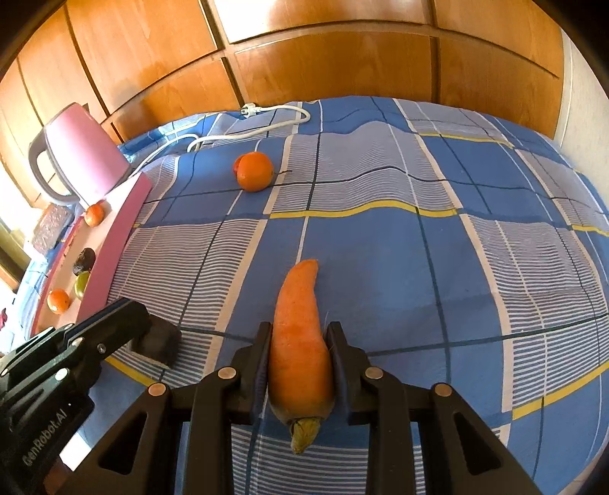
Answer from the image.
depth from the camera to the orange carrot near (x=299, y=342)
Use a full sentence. From the lens, the orange carrot near (x=299, y=342) is about 3.7 in away.
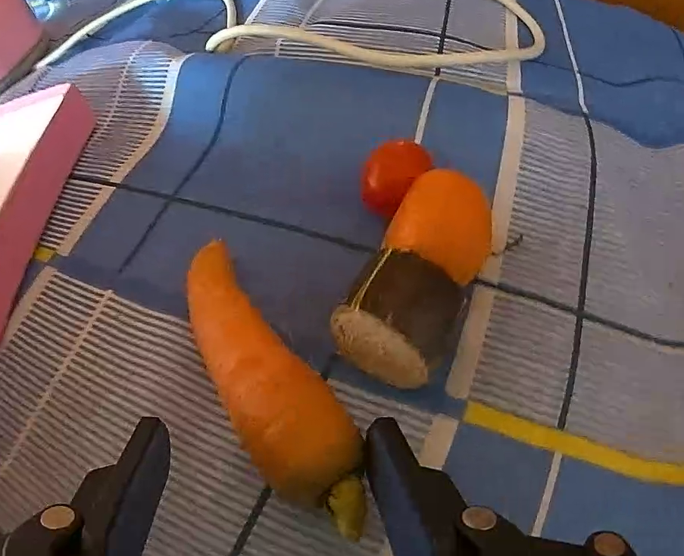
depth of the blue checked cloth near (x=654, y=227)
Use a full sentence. From the lens, the blue checked cloth near (x=654, y=227) is about 6.3 in away.
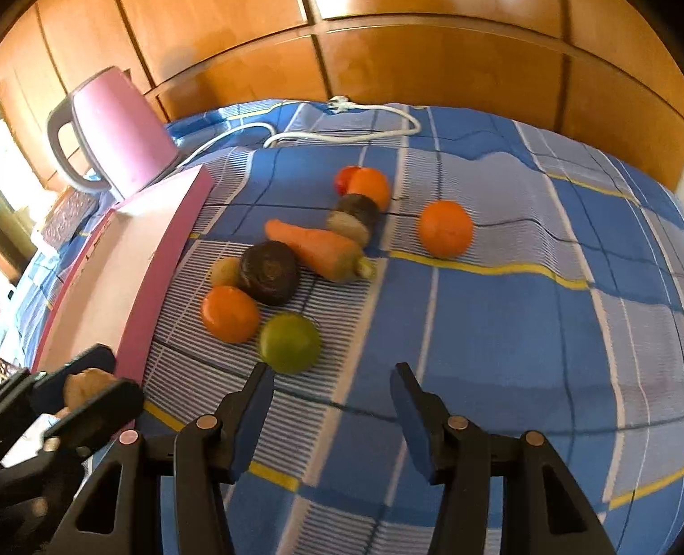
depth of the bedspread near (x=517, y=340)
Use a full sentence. From the lens, the bedspread near (x=517, y=340) is about 5.2 in away.
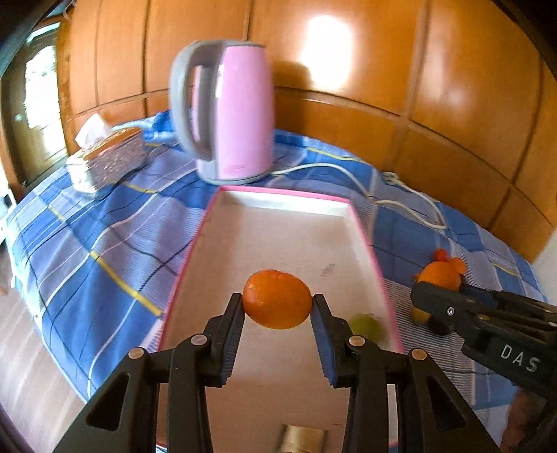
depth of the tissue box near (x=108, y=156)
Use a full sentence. From the lens, the tissue box near (x=108, y=156) is about 11.3 in away.
